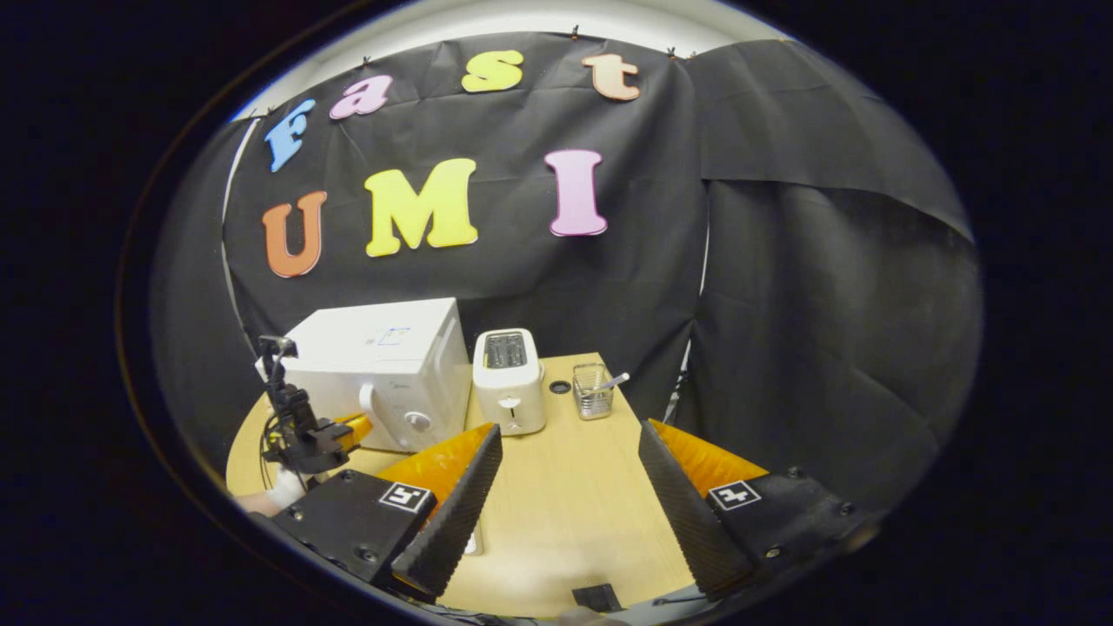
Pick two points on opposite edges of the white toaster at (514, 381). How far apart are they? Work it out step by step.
True size: about 12.5 cm
Opposite edges: (473, 383), (541, 381)
Size in the image = sqrt((541 - 473)^2 + (383 - 381)^2) = 68 px
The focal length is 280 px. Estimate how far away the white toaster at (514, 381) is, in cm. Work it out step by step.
Distance = focal length * true size / size in the image = 280 * 12.5 / 68 = 51.5 cm
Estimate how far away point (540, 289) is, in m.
0.841
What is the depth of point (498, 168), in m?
0.686
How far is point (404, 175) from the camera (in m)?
0.630
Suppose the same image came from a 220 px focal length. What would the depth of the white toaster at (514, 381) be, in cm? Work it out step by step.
Distance = focal length * true size / size in the image = 220 * 12.5 / 68 = 40.4 cm
